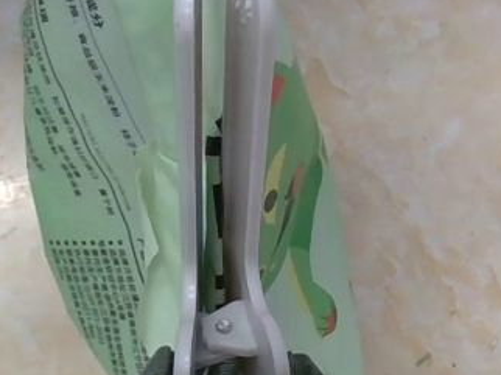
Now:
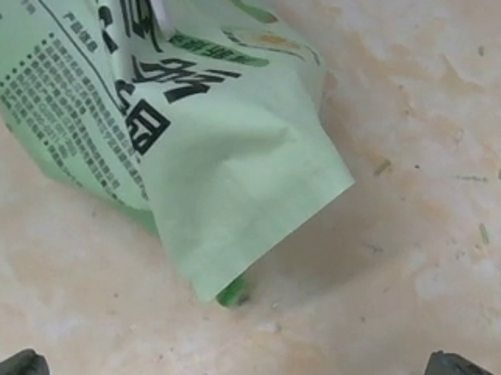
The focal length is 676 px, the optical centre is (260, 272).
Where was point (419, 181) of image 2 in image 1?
out of view
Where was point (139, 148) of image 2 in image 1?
moved
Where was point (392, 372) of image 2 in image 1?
out of view
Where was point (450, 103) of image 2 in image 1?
[491, 311]
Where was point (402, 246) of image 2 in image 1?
out of view
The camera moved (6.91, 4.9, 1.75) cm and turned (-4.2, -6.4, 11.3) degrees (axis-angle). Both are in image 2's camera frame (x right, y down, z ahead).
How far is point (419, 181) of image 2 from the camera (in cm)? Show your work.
In image 1: out of view, so can't triangulate
Depth by eye ≈ 31.8 cm
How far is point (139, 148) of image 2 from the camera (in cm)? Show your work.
In image 1: it moved, so can't triangulate
Depth by eye ≈ 19.2 cm
